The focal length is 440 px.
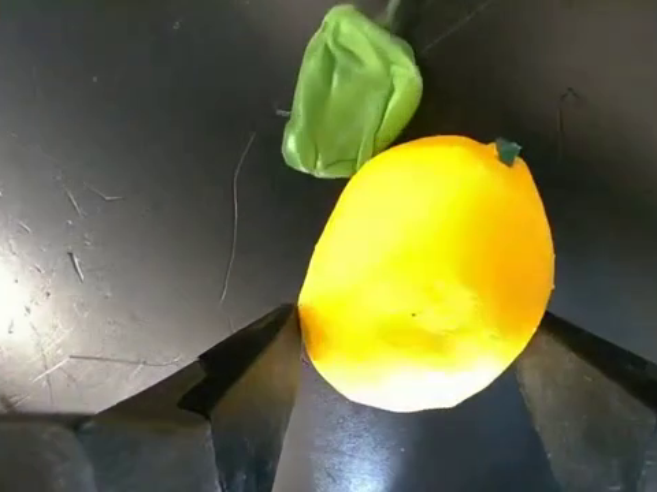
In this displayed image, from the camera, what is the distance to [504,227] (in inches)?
3.10

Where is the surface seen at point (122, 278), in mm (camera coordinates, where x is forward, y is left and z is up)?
(144, 63, -10)

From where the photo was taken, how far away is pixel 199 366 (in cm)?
7.2

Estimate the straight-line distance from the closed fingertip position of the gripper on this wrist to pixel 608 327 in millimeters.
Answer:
59

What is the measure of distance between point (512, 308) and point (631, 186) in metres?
0.052

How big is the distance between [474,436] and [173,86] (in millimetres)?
137

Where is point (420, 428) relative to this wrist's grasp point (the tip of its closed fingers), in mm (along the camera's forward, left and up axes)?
(35, -10, -40)

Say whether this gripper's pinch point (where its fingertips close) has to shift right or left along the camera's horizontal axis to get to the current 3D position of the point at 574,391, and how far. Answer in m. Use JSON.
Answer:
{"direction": "right", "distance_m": 0.022}

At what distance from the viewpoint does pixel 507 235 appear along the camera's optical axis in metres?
0.079

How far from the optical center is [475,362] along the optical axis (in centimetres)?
8.3

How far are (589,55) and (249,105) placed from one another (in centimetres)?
8.1

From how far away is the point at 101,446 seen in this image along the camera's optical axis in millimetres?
39

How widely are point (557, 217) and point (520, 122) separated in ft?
0.087

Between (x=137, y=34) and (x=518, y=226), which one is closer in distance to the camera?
(x=518, y=226)

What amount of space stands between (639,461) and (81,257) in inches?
5.88

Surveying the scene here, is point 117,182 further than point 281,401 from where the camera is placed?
Yes

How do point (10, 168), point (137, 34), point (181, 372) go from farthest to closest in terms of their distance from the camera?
point (10, 168) → point (137, 34) → point (181, 372)

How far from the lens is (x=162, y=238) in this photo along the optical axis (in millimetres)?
135

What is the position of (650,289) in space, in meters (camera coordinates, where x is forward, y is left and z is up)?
(0.110, -0.086, -0.012)

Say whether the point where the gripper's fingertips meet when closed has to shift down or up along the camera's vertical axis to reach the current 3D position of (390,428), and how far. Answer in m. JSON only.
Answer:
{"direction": "down", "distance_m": 0.041}

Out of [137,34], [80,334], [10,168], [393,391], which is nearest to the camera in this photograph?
[393,391]

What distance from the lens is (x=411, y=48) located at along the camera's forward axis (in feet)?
0.324

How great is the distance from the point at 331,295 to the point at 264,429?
1.12 inches

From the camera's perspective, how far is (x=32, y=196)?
0.138m

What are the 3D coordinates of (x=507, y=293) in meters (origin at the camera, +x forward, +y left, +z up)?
(0.079, -0.033, -0.009)

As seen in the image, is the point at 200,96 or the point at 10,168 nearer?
the point at 200,96

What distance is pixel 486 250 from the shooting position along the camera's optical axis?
0.256 feet
